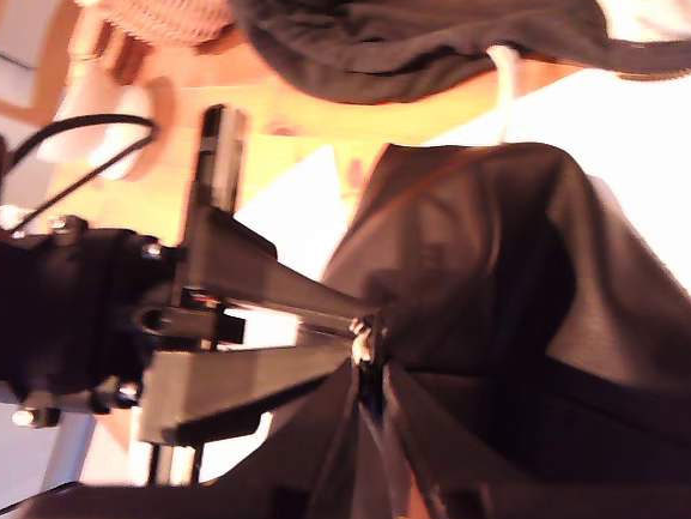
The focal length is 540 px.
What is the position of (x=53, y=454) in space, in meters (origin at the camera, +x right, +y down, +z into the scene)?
(-1.018, 0.681, 1.927)

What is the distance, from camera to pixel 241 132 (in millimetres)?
221

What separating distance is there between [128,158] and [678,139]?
59.7 cm

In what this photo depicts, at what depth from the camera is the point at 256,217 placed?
18.27 inches

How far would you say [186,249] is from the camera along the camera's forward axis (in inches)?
7.48

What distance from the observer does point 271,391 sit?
0.172 m

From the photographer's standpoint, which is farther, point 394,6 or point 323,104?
point 323,104

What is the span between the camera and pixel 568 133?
0.284 meters

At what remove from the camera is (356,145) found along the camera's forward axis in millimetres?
397

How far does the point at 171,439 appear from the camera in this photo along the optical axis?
0.164m

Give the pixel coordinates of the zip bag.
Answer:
[509,271]

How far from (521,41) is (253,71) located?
1.004ft

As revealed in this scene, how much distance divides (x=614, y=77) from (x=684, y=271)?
0.107m

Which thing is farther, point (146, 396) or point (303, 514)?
point (146, 396)

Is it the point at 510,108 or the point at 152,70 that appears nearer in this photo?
the point at 510,108

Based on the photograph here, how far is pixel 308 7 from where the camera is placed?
422 millimetres

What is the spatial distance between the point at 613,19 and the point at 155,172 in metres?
0.503

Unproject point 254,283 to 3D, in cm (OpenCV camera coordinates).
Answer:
(-3.0, 0.8, 18.0)
